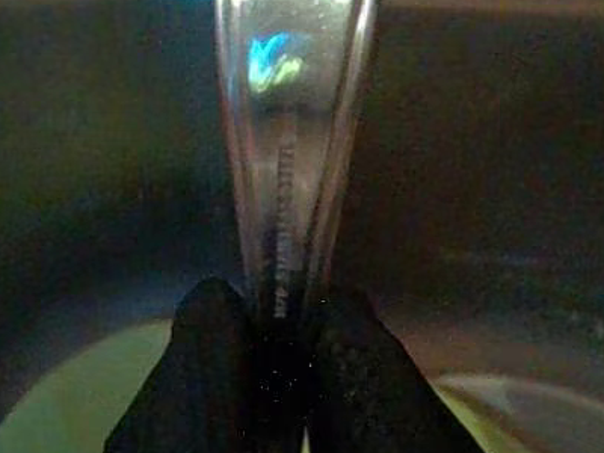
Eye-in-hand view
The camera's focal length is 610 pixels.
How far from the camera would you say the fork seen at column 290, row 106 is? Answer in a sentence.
The depth of the fork seen at column 290, row 106 is 0.098 m.

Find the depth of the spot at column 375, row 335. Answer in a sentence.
The image puts the spot at column 375, row 335 at a depth of 0.079 m.

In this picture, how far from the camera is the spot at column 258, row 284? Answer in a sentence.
The spot at column 258, row 284 has a depth from the camera of 0.089 m.

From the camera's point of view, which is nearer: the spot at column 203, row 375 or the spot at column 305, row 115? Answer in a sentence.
Of the spot at column 203, row 375 and the spot at column 305, row 115, the lower depth value goes to the spot at column 203, row 375.

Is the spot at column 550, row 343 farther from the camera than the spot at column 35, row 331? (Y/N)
Y

